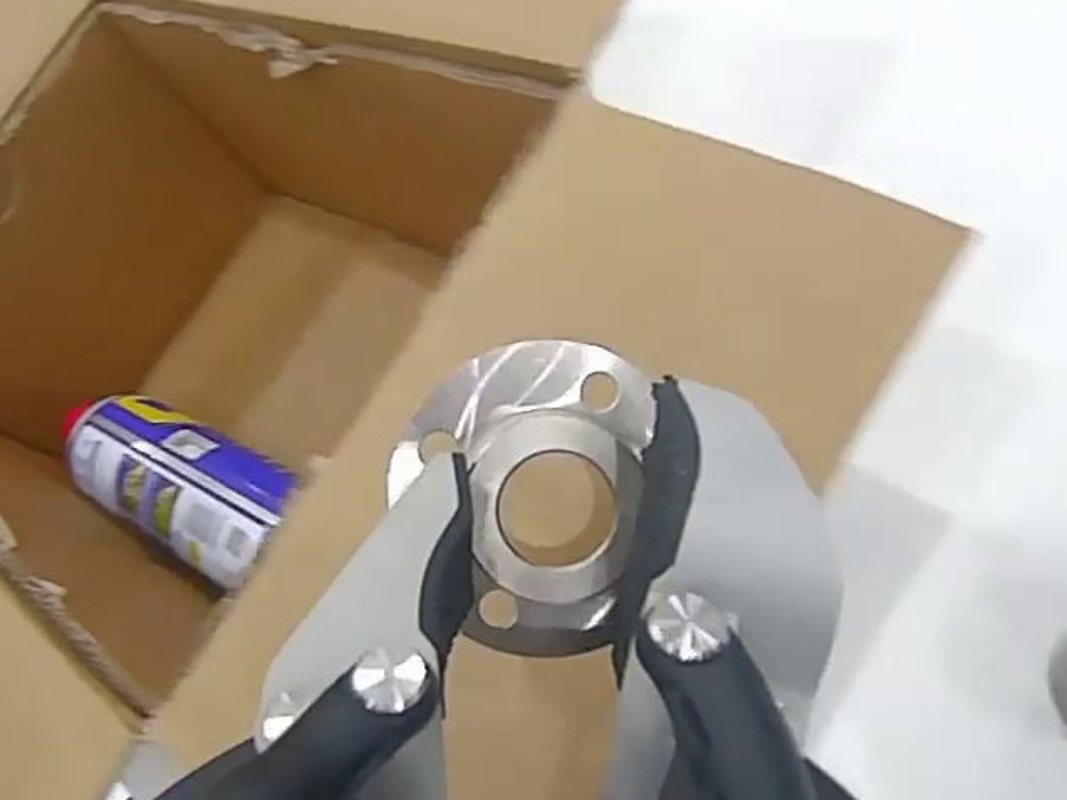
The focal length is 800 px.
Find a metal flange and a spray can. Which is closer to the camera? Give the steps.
Metal flange: pixel (539, 394), depth ≈ 13.1 cm
Spray can: pixel (178, 483), depth ≈ 37.1 cm
Compare the depths: 13.1 < 37.1
Closer: metal flange
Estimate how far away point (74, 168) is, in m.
0.422
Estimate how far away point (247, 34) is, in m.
0.336
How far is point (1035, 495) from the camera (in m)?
0.298
